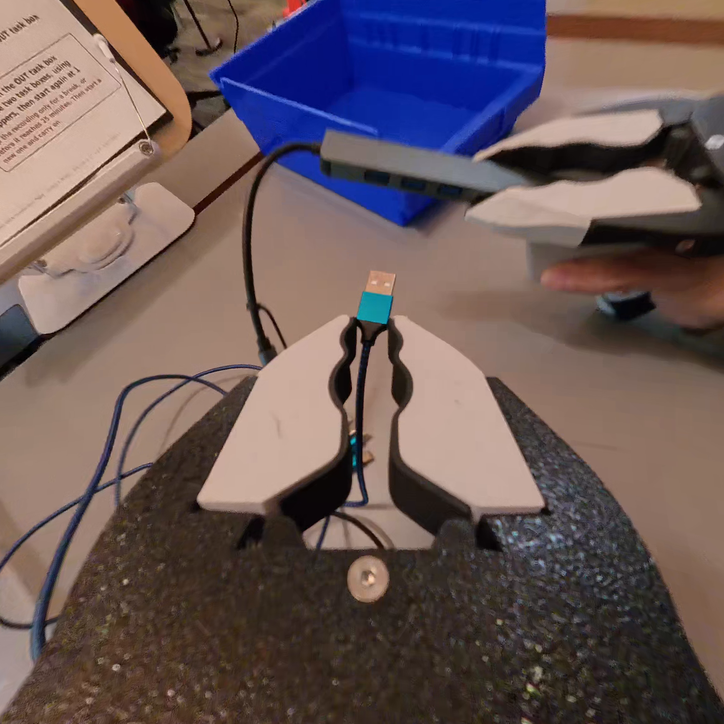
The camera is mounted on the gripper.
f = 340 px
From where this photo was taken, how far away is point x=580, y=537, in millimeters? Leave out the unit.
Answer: 58
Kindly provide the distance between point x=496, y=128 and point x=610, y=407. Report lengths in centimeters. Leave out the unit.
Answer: 27.8
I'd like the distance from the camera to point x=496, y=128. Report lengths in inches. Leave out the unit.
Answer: 12.4
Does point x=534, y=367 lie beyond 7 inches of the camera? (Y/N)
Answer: Y.
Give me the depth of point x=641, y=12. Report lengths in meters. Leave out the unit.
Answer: 0.365
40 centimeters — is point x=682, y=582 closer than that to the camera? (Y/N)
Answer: Y.
